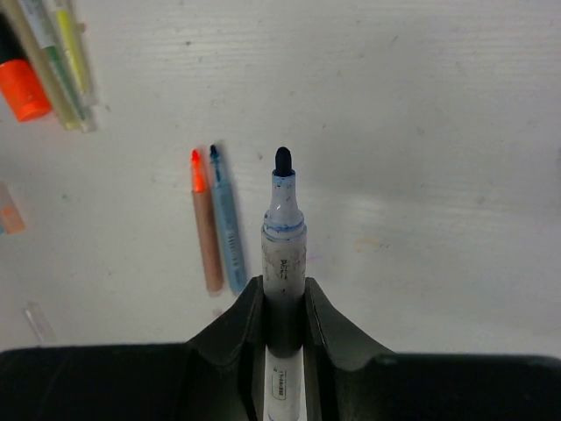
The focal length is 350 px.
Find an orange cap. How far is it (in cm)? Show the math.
Pixel: (20, 85)
Endpoints: (5, 97), (38, 81)
Size in pixels = sqrt((38 - 5)^2 + (97 - 81)^2) = 37 px
True size: about 2.4 cm
Depth = focal length * true size / size in pixels = 350 * 2.4 / 37 = 22.7 cm
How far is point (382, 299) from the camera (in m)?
0.22
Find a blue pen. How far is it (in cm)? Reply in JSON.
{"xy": [223, 197], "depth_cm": 21.3}
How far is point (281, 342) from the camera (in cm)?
12.5
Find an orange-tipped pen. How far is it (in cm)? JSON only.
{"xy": [202, 193], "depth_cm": 21.6}
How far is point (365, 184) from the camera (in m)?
0.19
